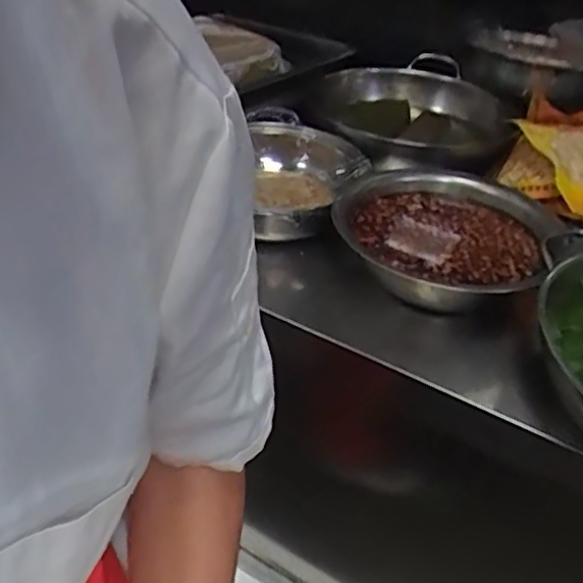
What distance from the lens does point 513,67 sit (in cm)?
105.0

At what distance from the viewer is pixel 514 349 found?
662 millimetres

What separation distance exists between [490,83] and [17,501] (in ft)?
3.36

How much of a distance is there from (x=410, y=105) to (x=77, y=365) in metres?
0.94

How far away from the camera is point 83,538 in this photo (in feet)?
0.73

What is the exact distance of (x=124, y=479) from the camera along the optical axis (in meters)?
0.23

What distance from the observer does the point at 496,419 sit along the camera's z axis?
0.62 metres

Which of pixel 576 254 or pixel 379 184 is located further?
pixel 379 184

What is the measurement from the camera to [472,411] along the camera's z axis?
634mm

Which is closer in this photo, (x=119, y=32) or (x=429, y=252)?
(x=119, y=32)

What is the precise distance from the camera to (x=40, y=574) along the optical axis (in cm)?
21.6

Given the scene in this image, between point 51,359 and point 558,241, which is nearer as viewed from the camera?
point 51,359

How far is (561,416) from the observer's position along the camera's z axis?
0.60m

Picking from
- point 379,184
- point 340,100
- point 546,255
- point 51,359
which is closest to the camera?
point 51,359

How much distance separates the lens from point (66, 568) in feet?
0.74

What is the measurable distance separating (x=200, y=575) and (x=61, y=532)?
175mm

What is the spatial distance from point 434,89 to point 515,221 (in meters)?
0.36

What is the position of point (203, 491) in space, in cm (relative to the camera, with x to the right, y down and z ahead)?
(-5.4, 12.3, 37.7)

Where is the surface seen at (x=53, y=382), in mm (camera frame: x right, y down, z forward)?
(-76, 29, 195)

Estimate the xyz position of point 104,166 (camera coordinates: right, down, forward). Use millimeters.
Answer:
(-61, -41, 199)

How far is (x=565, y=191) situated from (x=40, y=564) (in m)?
0.77

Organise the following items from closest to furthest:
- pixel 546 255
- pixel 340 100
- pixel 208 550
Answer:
pixel 208 550, pixel 546 255, pixel 340 100

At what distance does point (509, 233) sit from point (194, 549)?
57.9 cm
